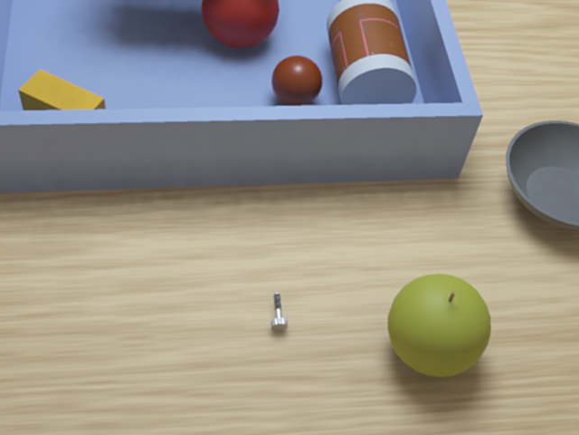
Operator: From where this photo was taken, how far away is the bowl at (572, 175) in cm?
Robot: 69cm
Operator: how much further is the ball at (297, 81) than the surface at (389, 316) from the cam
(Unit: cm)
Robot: 12cm
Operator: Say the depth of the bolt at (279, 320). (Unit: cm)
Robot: 58cm
